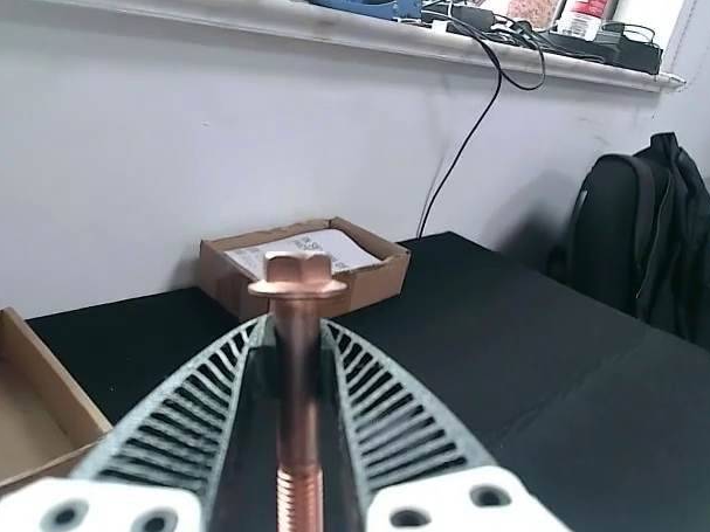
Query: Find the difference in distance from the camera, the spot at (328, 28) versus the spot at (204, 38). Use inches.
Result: 3.0
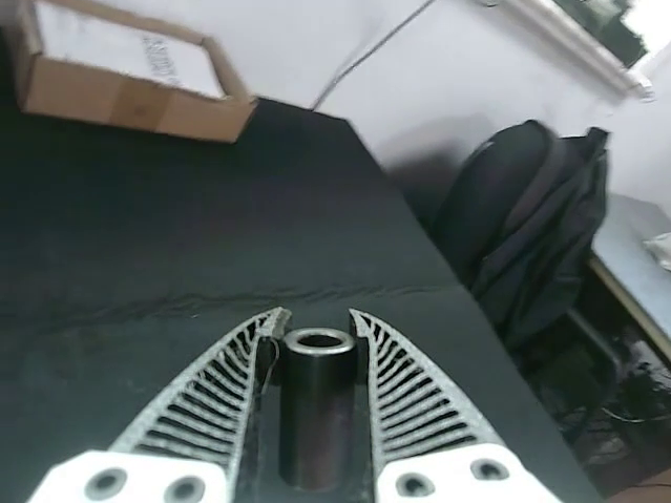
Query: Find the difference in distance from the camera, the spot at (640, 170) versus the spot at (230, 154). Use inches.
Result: 38.4
